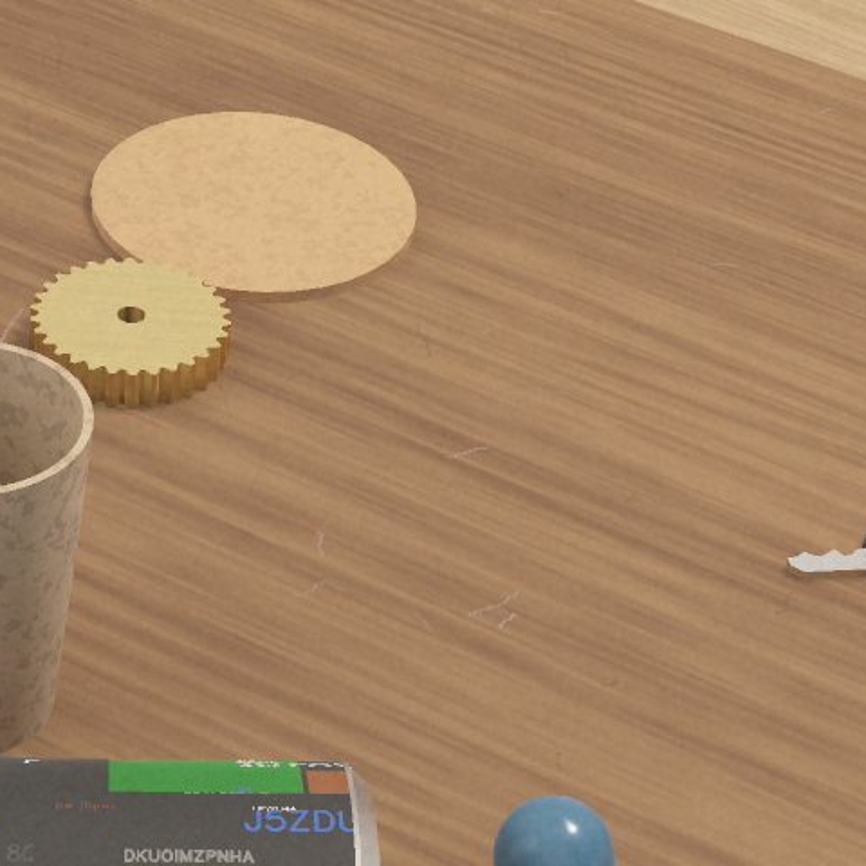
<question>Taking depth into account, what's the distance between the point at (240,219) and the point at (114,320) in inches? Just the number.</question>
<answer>3</answer>
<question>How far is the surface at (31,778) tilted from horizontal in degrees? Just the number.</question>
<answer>21</answer>
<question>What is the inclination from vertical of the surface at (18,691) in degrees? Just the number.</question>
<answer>5</answer>
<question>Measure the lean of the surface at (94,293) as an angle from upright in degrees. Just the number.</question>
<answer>90</answer>
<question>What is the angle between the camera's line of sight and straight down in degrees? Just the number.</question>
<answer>52</answer>
